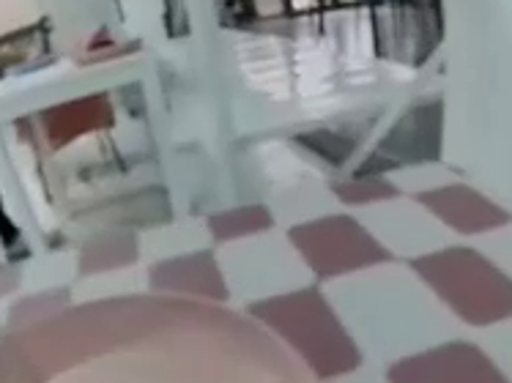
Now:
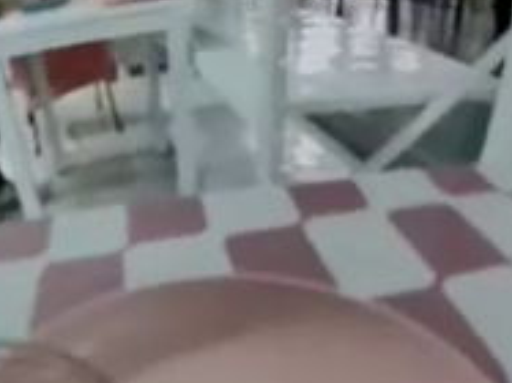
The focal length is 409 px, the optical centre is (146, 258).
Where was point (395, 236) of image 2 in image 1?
[292, 248]
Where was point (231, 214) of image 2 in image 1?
[159, 244]
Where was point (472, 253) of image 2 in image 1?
[363, 254]
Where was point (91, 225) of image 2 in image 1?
[52, 264]
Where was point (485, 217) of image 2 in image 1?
[381, 220]
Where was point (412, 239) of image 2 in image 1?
[305, 249]
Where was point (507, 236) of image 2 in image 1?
[399, 235]
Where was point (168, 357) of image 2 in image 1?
[88, 358]
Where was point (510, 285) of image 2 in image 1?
[388, 278]
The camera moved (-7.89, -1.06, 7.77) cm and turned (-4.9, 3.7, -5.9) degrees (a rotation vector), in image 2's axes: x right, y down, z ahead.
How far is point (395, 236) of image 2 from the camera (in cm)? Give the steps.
In image 1: (292, 248)
Lens distortion: too large to triangulate
Depth ≈ 27.8 cm
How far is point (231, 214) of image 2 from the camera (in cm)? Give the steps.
In image 1: (159, 244)
Lens distortion: small
Without the rotation = (159, 244) rotated by (4.9, -3.7, 5.9) degrees = (136, 209)
Parallax in x = 136 − 231 = -95 px
Pixels from centre = 136 − 146 = -10 px
Depth = (focal length × move right − pixels from centre × move ahead) ÷ parallax = (409 × (-7.89) − (-10) × 7.77) ÷ (-95) = (-3227.01 − (-77.7)) ÷ (-95) = -3149.31 ÷ (-95) = 33.2 cm
